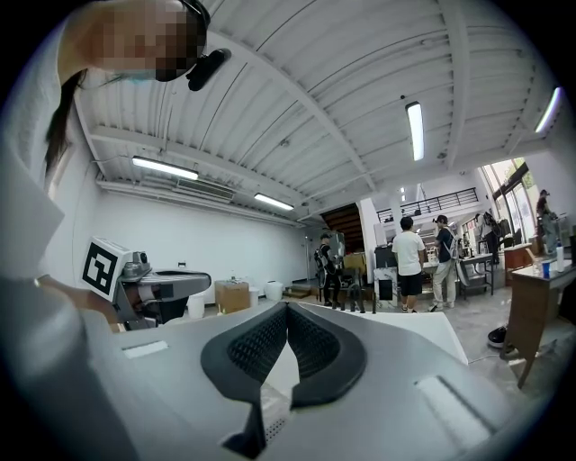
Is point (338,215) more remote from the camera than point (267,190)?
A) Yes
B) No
A
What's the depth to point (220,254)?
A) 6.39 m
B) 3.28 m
B
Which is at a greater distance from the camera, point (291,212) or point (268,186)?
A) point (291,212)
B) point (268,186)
A
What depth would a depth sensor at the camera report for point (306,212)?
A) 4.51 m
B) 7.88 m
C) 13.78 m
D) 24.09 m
A
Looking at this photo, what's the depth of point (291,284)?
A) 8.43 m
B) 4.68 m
B
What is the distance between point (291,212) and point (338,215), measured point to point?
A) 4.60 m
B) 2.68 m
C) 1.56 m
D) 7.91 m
C
